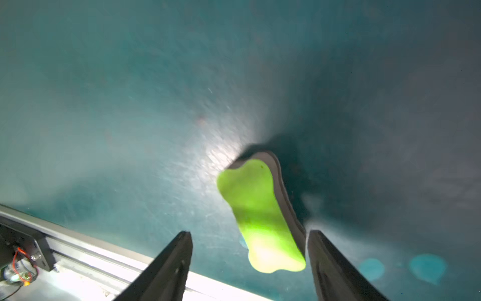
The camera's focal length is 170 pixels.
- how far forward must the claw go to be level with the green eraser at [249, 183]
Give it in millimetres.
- 15 millimetres
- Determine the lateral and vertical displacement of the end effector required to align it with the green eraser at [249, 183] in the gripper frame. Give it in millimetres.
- left: 1 millimetre, up: 29 millimetres
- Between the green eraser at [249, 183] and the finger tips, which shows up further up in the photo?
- the green eraser at [249, 183]
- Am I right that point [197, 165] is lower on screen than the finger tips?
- no
